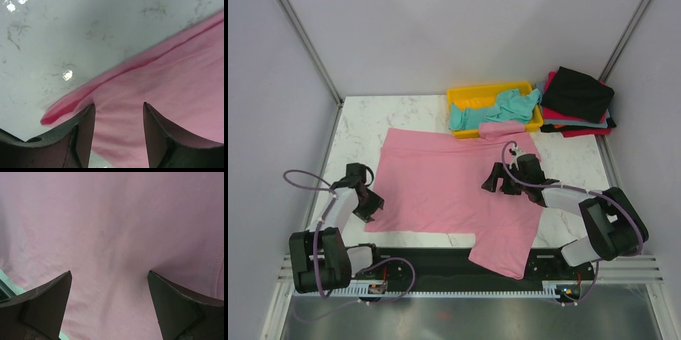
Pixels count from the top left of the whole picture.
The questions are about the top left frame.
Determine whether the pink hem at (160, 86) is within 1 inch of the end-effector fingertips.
No
